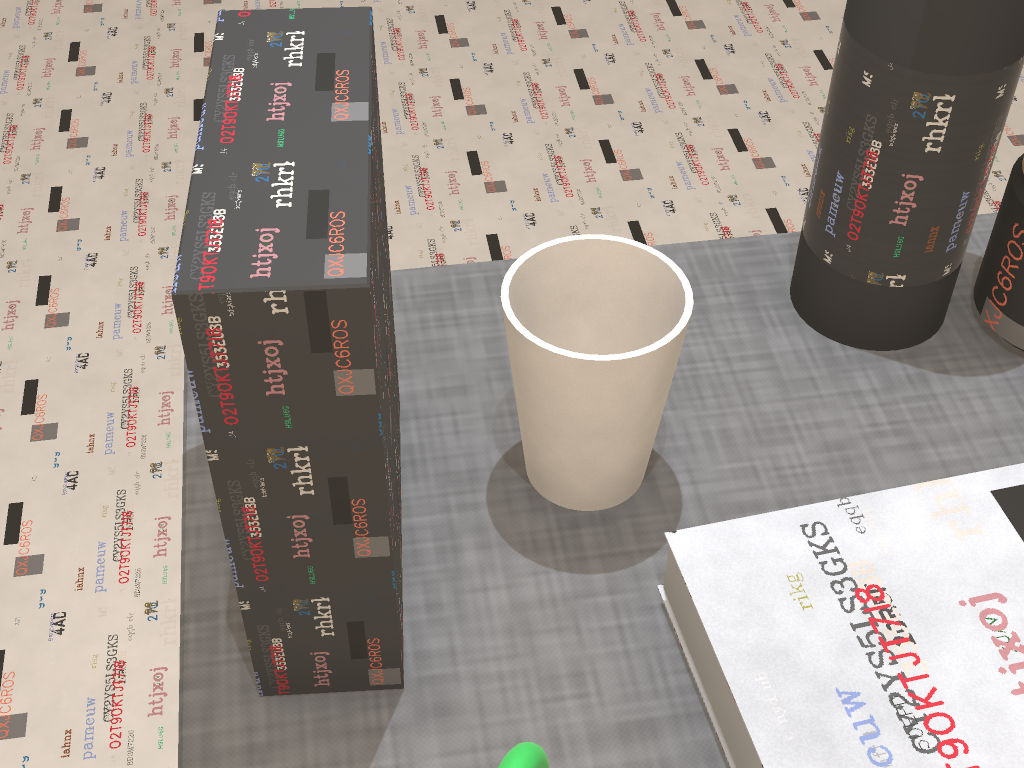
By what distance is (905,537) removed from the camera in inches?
20.58

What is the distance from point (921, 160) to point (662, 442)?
162 mm

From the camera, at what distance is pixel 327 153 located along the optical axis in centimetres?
41.7

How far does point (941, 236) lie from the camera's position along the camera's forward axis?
1.974ft

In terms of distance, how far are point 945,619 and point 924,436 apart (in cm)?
13.1

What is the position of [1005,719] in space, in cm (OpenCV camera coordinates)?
(16.9, 11.5, 46.6)

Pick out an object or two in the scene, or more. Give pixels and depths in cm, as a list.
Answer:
- cup (589, 396): 51.5 cm

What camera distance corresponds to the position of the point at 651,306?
1.822 feet

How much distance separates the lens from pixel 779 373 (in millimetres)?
636

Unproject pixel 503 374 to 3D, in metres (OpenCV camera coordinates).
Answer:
(-0.004, -0.004, 0.634)

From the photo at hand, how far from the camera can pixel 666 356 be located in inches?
20.21

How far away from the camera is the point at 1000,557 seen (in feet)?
1.694

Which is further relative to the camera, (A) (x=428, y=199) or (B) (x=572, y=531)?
(A) (x=428, y=199)

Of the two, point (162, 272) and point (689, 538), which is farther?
point (162, 272)

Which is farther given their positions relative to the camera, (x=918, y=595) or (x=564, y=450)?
(x=564, y=450)

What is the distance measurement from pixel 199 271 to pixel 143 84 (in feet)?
5.580

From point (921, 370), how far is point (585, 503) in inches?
7.20

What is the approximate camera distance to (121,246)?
67.12 inches
